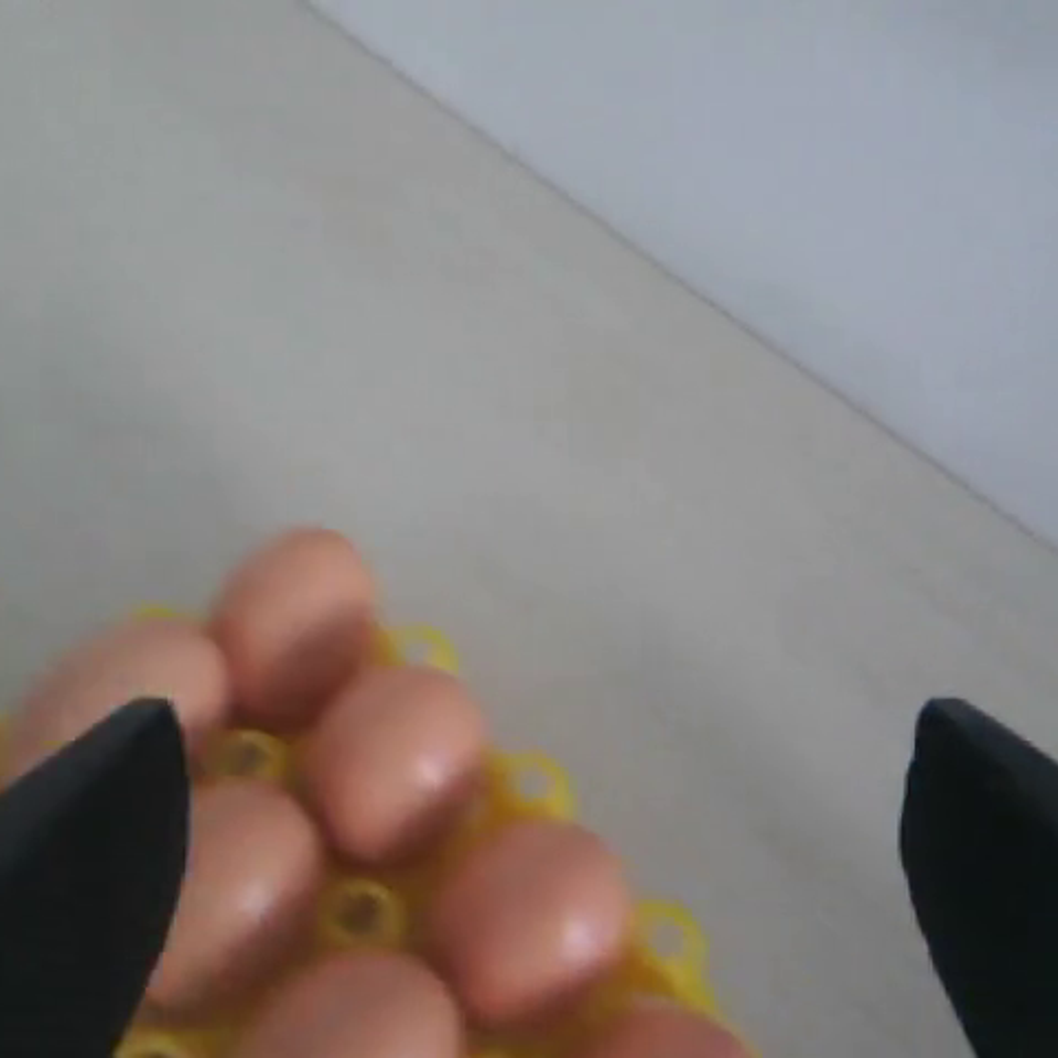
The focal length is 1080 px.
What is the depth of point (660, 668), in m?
0.335
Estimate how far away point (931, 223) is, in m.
0.365
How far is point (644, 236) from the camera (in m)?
0.463
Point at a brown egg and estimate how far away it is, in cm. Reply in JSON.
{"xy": [532, 915], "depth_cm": 21.9}
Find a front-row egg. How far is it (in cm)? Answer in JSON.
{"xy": [168, 660], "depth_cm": 24.4}
